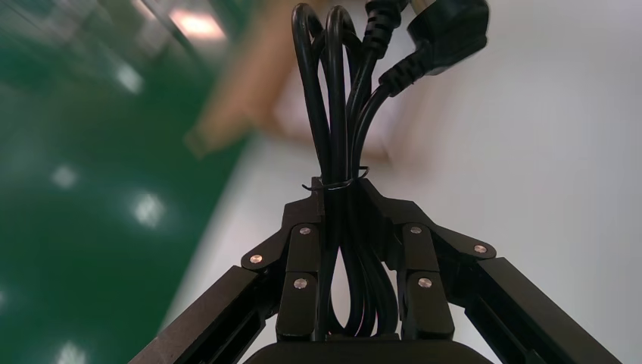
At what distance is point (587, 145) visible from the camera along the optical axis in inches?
17.27

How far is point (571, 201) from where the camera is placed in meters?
0.42

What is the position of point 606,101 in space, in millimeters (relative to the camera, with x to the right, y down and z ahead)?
(391, -117, 449)

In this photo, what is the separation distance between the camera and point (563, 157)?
442 millimetres

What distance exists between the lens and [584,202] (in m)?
0.42

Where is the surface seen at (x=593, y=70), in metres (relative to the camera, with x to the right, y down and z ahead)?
(0.388, -0.166, 0.467)

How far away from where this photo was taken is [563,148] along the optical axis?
0.45 metres

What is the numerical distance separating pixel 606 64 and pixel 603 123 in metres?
0.10

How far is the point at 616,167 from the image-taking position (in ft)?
1.39

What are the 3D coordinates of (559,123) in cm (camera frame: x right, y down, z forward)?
(33.2, -8.7, 45.5)

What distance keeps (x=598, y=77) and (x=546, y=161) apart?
148 mm

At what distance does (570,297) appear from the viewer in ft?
1.29

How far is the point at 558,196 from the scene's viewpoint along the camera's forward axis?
0.43 meters

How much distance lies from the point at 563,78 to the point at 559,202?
7.39 inches

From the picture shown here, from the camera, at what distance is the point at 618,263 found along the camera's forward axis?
15.47 inches
